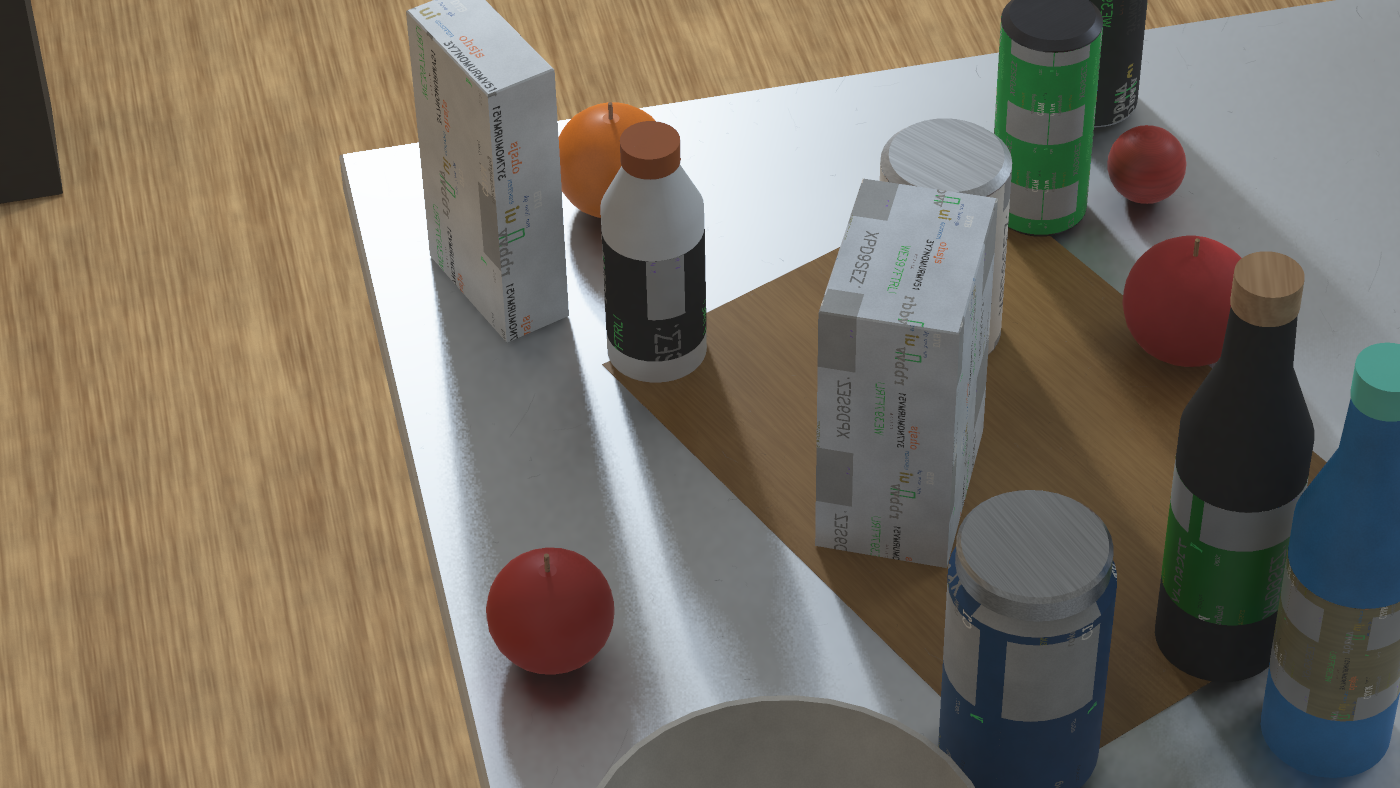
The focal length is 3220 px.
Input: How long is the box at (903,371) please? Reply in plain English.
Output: That's around 0.18 m.
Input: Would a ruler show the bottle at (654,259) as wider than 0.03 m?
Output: Yes.
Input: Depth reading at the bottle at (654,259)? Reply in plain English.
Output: I'd say 1.61 m.
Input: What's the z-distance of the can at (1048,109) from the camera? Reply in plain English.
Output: 1.69 m, roughly.
